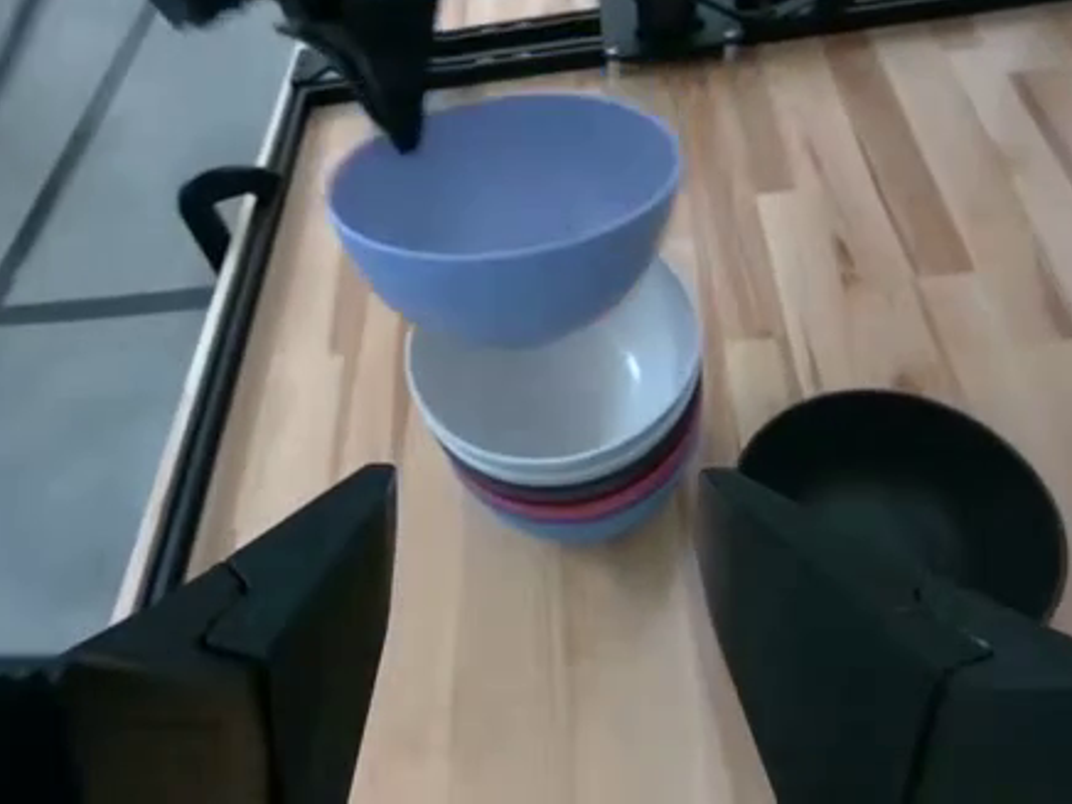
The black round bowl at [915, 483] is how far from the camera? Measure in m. Around 0.434 m.
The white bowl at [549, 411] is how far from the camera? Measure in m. Around 0.455 m.
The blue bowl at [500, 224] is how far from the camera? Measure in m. Around 0.411 m.
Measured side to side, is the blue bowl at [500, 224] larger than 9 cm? Yes.
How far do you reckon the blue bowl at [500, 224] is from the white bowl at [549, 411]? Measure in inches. Around 4.4 in.
